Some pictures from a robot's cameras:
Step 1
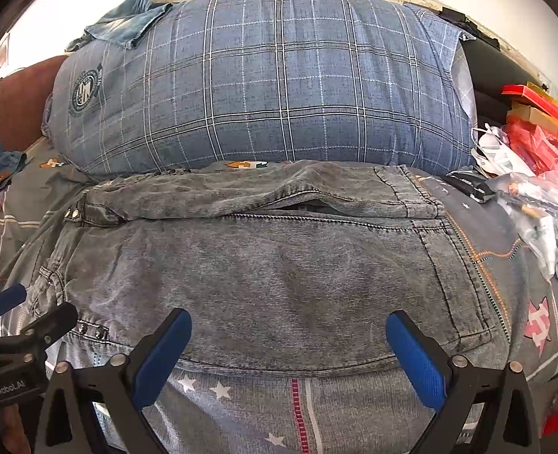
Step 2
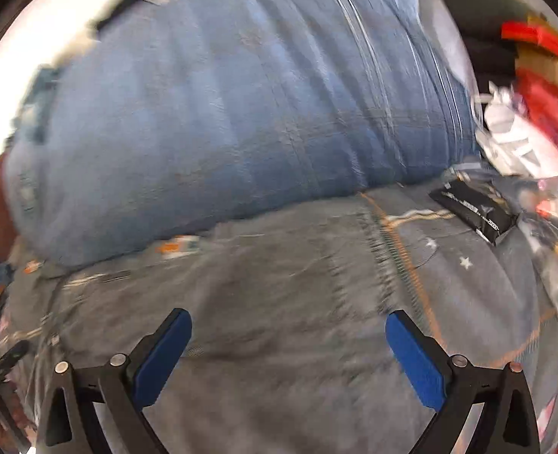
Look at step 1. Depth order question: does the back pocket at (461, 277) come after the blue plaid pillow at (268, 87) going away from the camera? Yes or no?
no
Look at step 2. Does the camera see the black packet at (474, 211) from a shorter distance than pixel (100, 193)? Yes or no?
yes
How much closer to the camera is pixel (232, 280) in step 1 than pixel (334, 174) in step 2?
104 millimetres
